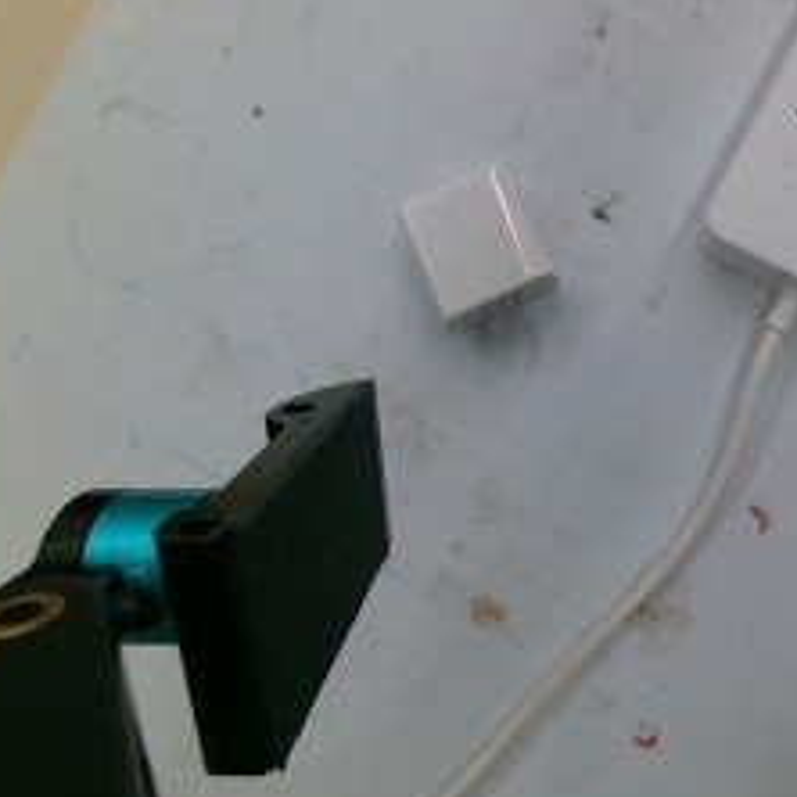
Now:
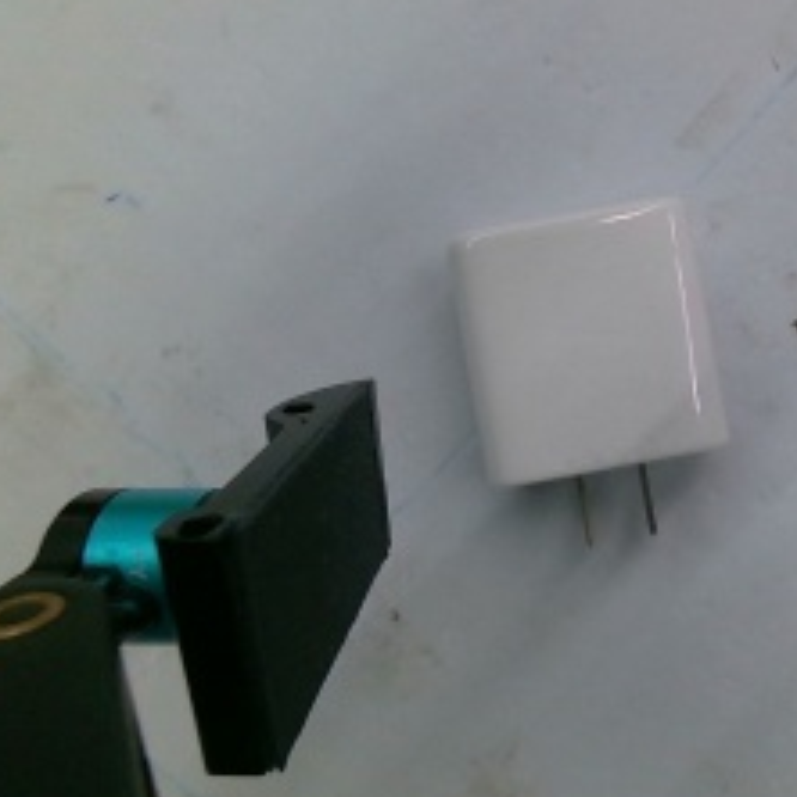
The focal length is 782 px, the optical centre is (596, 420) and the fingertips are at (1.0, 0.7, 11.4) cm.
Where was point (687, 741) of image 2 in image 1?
[592, 452]
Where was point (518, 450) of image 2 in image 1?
[449, 304]
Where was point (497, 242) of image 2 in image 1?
[419, 207]
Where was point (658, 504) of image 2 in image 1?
[539, 329]
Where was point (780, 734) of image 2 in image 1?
[643, 437]
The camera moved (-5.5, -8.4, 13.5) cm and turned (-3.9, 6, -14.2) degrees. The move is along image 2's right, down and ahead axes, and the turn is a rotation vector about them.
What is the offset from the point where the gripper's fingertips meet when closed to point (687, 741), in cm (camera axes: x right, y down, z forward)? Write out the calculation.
Same point in image 1: (592, 452)
Lens distortion: small
Without the rotation = (592, 452) rotated by (3.9, -6, 14.2) degrees = (509, 387)
Disparity in y = 387 - 741 = -354 px
Pixels from centre = 387 - 420 = -33 px
Depth = (focal length · move down - pixels from centre · move ahead) / disparity = (782 · (-8.4) - (-33) · 13.5) / (-354) = (-6568.8 - (-445.5)) / (-354) = -6123.3 / (-354) = 17.3 cm
Right of the camera = (x - centre x) · depth / focal length = (687 - 596) · 17.3 / 782 = 2.0 cm
Down from the camera = (y - centre y) · depth / focal length = (741 - 420) · 17.3 / 782 = 7.1 cm
Offset = (right, down, depth) - fingertips = (2.0, 7.1, 17.3) - (1.0, 0.7, 11.4) = (1.0, 6.4, 5.9) cm
Between the fingers? no
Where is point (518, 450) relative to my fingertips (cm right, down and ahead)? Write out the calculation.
Same point in image 1: (449, 304)
Lens distortion: small
Without the rotation = (449, 304) rotated by (3.9, -6, 14.2) degrees = (402, 202)
Disparity in y = 202 - 450 = -248 px
Pixels from centre = 202 - 420 = -218 px
Depth = (focal length · move down - pixels from centre · move ahead) / disparity = (782 · (-8.4) - (-218) · 13.5) / (-248) = (-6568.8 - (-2943)) / (-248) = -3625.8 / (-248) = 14.6 cm
Right of the camera = (x - centre x) · depth / focal length = (518 - 596) · 14.6 / 782 = -1.5 cm
Down from the camera = (y - centre y) · depth / focal length = (450 - 420) · 14.6 / 782 = 0.6 cm
Offset = (right, down, depth) - fingertips = (-1.5, 0.6, 14.6) - (1.0, 0.7, 11.4) = (-2.5, -0.1, 3.2) cm
Between the fingers? no
